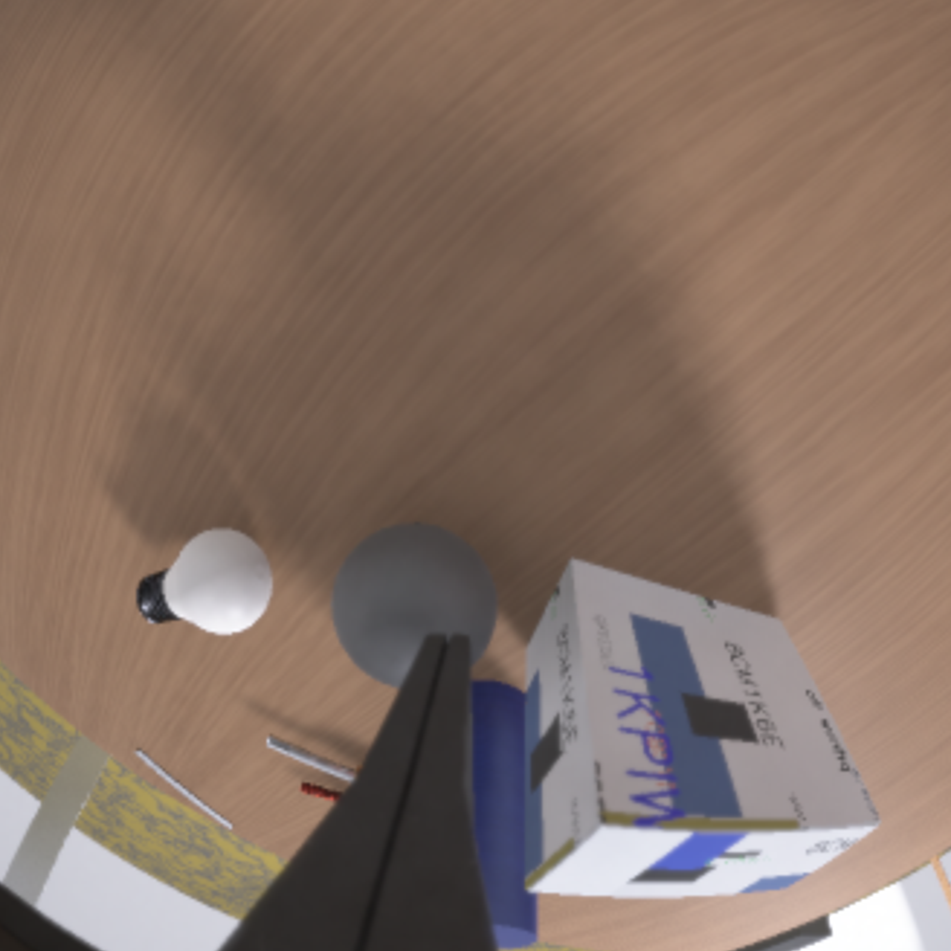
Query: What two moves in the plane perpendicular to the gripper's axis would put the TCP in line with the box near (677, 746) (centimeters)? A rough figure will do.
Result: Right by 4 centimetres; down by 2 centimetres.
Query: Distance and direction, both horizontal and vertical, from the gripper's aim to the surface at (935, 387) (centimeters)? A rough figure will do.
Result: Right by 14 centimetres; up by 4 centimetres.
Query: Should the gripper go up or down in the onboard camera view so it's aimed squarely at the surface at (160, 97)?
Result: Up.
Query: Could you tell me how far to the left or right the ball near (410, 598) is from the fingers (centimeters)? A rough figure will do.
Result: Left by 1 centimetre.
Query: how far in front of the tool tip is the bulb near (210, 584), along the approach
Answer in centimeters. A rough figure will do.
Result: Approx. 2 centimetres.
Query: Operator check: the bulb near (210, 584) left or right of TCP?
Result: Left.
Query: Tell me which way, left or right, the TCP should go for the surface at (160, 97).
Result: Left.
